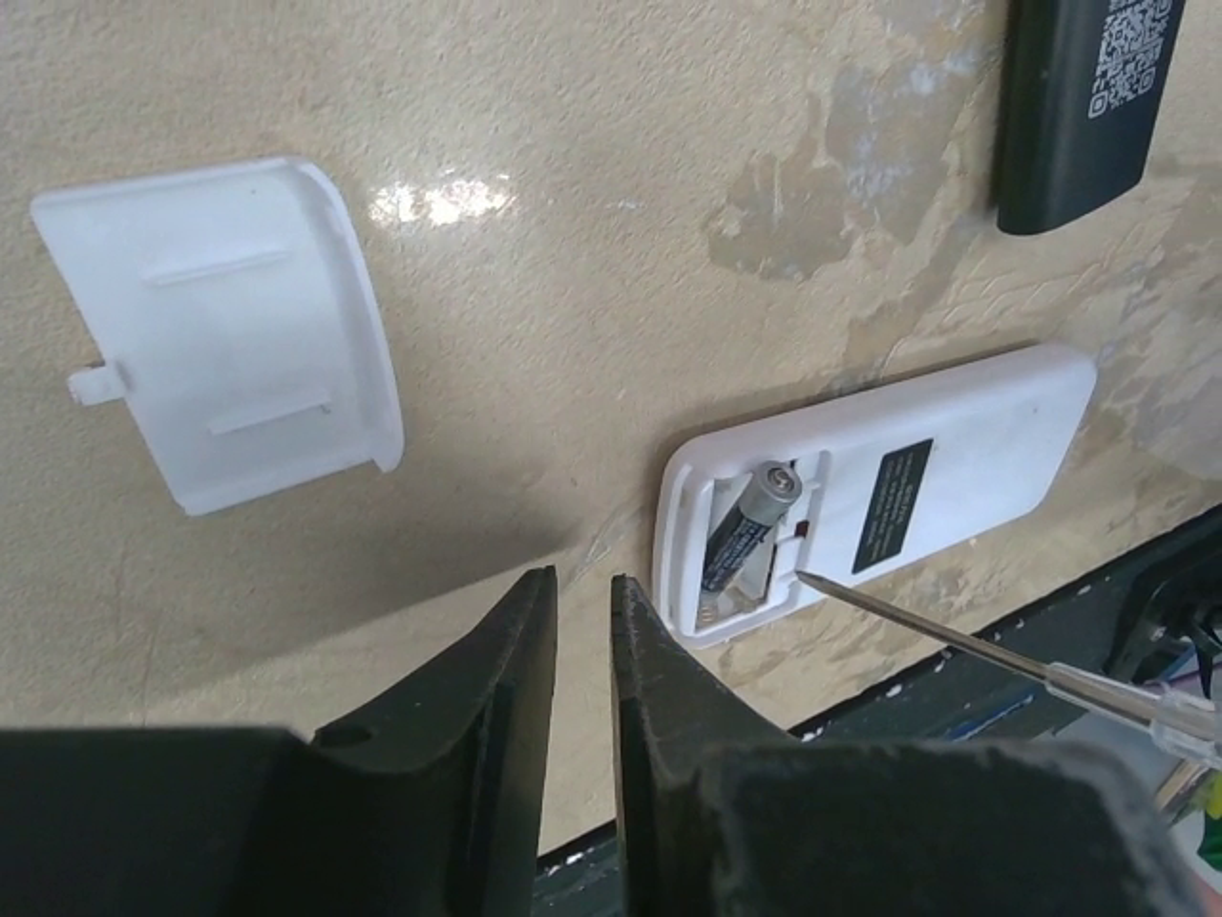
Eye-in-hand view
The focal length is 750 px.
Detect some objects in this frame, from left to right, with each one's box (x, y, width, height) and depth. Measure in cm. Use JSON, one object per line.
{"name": "white battery cover", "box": [31, 159, 374, 357], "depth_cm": 10.2}
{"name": "screwdriver", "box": [796, 571, 426, 199], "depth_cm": 10.2}
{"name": "black device with QR code", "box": [995, 0, 191, 235], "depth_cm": 14.2}

